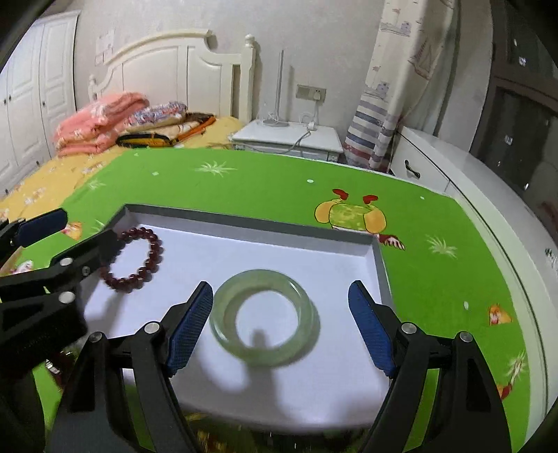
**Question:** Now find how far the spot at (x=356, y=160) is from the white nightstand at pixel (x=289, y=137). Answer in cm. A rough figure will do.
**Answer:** 34

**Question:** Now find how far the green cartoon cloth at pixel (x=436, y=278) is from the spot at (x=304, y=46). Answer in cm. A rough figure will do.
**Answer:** 130

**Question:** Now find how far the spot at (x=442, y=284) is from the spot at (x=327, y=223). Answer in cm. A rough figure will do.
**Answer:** 17

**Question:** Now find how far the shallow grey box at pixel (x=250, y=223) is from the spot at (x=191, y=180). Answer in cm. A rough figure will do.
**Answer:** 17

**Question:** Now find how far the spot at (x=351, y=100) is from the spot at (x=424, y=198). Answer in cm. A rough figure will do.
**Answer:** 103

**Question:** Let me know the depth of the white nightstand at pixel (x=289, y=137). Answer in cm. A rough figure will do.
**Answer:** 97

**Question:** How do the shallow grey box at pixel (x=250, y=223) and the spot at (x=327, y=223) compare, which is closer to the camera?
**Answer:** shallow grey box at pixel (x=250, y=223)

